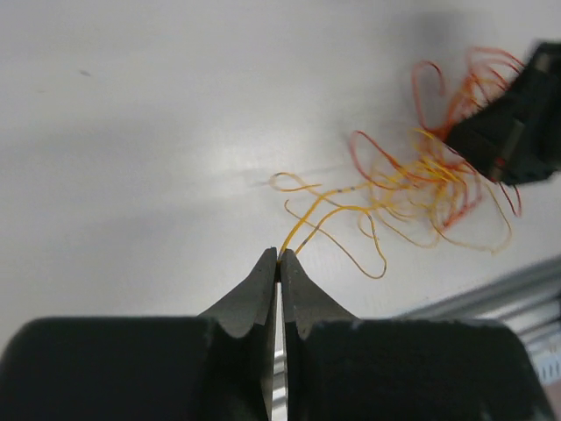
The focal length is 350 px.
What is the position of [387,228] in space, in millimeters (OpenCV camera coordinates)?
(105, 12, 341)

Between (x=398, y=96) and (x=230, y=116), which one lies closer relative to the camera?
(x=230, y=116)

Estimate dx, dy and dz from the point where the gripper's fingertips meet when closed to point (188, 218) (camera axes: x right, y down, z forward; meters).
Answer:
(-0.077, -0.015, 0.137)

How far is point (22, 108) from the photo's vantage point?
0.800 ft

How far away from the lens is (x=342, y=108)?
0.309 metres

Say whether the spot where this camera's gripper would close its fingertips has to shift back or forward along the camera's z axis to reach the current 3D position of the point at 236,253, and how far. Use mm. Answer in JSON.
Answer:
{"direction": "forward", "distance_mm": 153}

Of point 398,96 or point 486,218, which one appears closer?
point 398,96

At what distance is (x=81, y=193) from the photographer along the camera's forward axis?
0.262 m

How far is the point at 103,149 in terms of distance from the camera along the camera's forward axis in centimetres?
26.2

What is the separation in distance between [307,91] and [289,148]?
0.169 feet

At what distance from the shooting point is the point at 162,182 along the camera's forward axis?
27.7cm

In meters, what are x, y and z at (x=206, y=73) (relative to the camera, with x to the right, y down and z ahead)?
(-0.061, -0.114, 0.273)

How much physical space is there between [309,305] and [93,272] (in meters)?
0.247

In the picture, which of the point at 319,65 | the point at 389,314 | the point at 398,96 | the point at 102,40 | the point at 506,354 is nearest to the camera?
the point at 506,354

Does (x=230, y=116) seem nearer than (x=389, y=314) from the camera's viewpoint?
Yes

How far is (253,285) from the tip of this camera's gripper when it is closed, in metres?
0.050

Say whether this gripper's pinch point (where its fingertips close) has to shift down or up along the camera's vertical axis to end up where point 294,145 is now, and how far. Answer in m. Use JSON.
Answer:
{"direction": "up", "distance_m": 0.079}

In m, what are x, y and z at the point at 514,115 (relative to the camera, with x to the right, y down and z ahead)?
(0.171, -0.074, 0.250)

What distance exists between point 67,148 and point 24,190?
4.3 centimetres

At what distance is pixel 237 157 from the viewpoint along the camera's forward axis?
0.952 ft

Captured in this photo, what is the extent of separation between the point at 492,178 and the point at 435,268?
125mm

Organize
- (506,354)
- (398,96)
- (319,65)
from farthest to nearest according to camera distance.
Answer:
(398,96), (319,65), (506,354)

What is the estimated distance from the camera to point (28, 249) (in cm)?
25.8

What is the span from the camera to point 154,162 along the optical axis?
273 mm

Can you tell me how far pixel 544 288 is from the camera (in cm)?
41.4

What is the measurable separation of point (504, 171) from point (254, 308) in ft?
0.846

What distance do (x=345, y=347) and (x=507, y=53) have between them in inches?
16.85
